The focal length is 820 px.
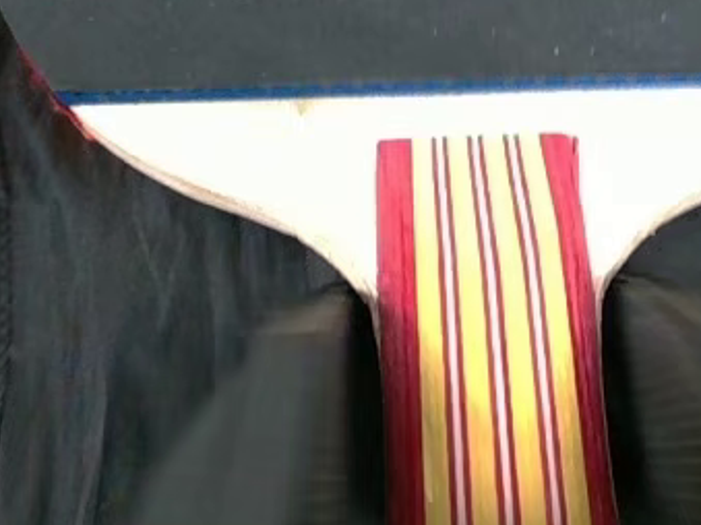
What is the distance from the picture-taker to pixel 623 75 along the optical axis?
4.20 inches

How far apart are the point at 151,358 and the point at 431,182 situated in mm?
48

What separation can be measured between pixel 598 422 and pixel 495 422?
11 millimetres

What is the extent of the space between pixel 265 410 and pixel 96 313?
2.39 inches

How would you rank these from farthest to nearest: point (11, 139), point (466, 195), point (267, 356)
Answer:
point (11, 139) → point (466, 195) → point (267, 356)

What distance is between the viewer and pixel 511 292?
90mm

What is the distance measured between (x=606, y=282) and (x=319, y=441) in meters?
0.042

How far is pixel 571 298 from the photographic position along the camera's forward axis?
9.0 cm

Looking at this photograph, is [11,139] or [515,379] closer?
[515,379]

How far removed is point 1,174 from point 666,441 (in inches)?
4.16

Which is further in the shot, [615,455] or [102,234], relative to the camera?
[102,234]

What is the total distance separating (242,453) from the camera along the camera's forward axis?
6.6cm

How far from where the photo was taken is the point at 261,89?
11.0cm

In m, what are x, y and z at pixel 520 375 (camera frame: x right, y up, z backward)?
(0.018, -0.012, -0.086)

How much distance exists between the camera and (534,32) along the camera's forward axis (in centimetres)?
11.0

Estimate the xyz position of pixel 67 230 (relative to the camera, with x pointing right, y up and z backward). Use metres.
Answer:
(-0.043, 0.005, -0.127)

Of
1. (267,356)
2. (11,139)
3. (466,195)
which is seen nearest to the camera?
(267,356)

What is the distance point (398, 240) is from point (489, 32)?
0.035 metres

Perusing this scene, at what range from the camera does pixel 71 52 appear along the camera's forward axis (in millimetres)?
113

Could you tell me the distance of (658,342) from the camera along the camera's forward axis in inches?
2.98

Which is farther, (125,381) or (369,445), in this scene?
(125,381)

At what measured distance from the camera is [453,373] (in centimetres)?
8.6

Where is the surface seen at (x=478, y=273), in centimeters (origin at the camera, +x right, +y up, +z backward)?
(1.5, -0.1, -9.2)
